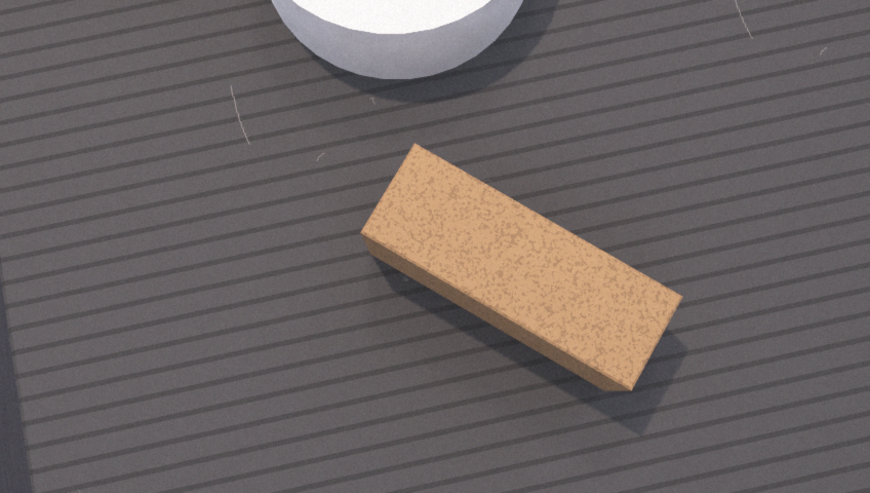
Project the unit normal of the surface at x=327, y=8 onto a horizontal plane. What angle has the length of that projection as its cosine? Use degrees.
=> 90
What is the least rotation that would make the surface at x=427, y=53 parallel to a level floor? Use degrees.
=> 90
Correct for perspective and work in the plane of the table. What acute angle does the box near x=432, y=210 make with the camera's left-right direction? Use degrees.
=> 30
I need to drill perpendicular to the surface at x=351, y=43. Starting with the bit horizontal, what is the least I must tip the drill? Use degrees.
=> 0
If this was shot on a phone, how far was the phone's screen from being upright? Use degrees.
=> 81
